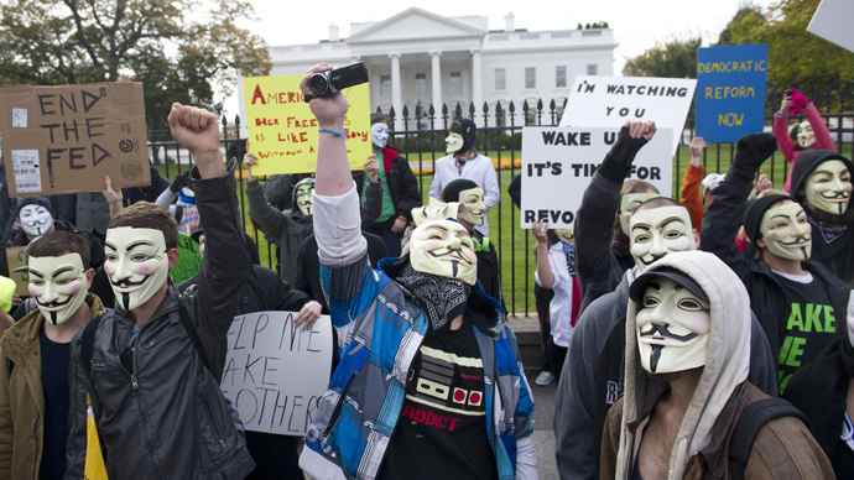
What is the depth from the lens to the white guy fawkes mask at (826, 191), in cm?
385.9
